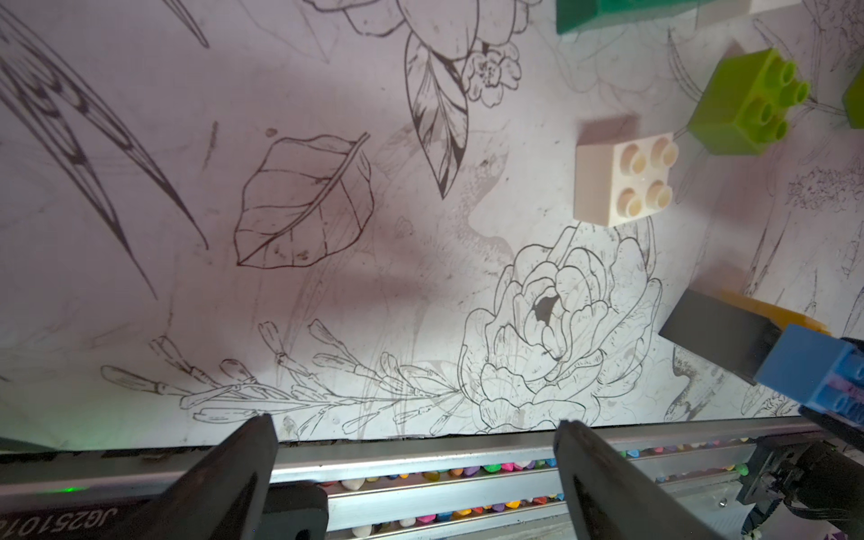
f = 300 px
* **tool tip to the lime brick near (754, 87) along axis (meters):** 0.089
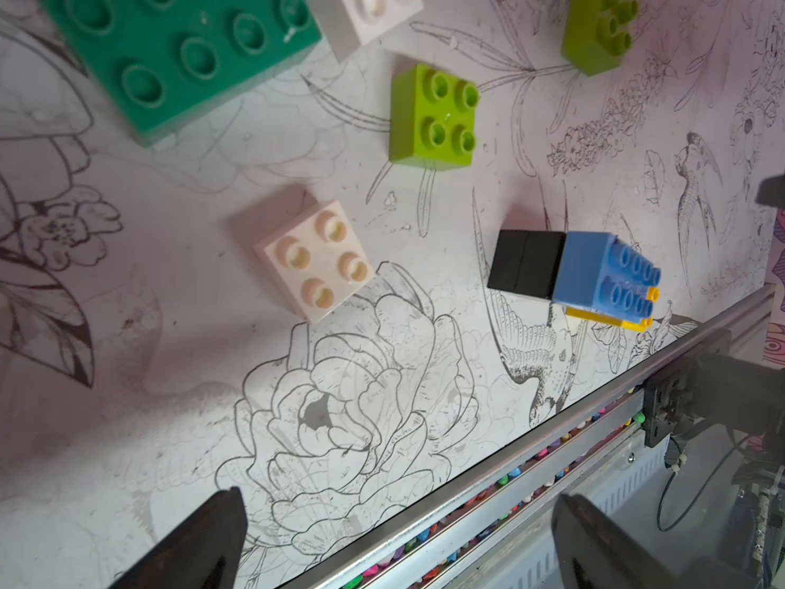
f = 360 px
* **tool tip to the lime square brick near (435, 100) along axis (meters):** 0.096
